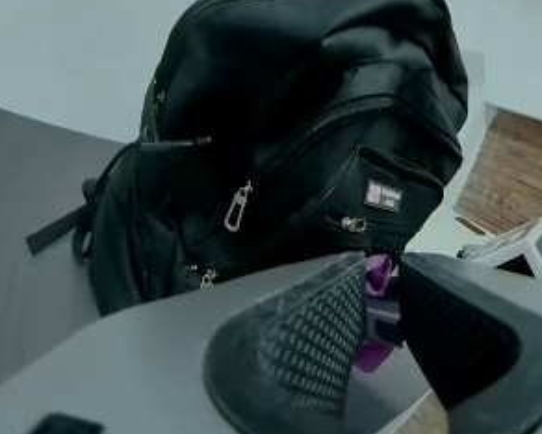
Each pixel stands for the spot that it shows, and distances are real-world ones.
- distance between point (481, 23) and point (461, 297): 179.0 cm
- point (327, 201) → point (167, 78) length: 16.2 cm
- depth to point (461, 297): 7.3 cm
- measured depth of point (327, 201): 19.3 cm
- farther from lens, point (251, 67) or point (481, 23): Point (481, 23)
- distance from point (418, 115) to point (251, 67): 16.6 cm
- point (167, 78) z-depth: 22.1 cm
